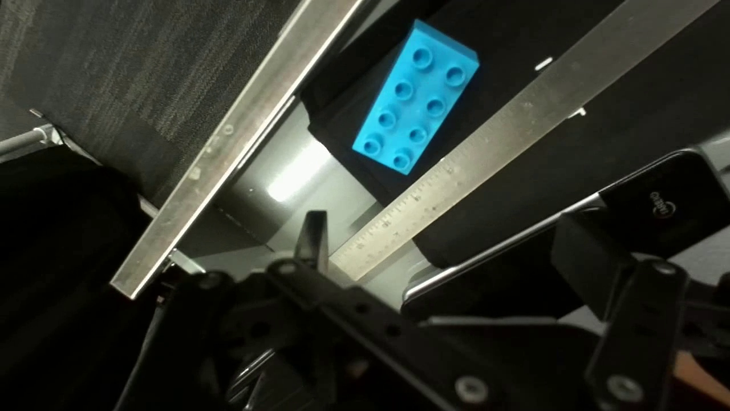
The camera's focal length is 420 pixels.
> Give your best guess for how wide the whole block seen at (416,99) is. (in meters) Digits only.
0.03
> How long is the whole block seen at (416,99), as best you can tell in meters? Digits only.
0.07
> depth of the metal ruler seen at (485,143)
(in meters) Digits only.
0.22
